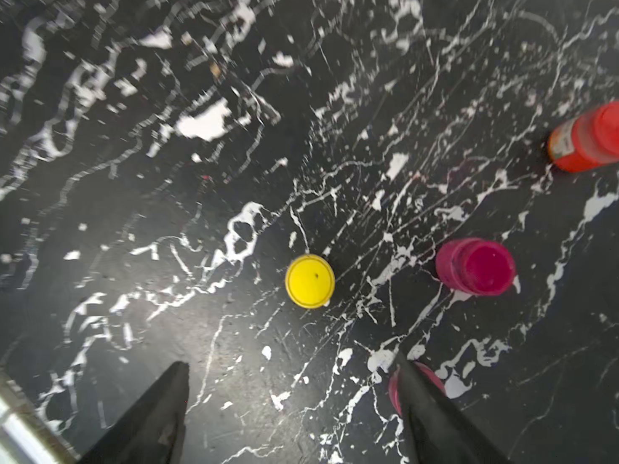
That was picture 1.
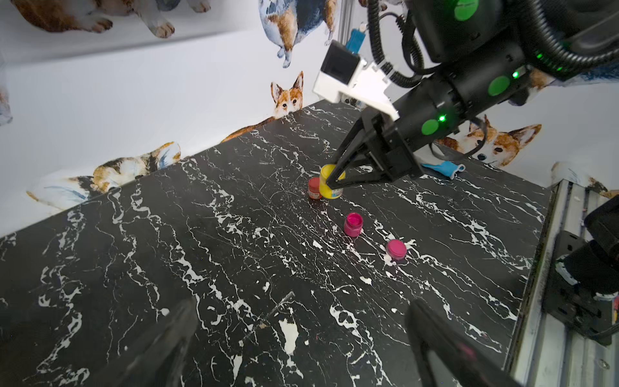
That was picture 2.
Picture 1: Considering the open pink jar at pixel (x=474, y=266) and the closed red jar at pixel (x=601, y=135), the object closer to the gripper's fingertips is the open pink jar.
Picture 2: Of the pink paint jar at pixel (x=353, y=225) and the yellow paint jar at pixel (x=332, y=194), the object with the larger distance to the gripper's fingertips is the pink paint jar.
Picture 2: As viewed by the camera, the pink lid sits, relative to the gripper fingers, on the right.
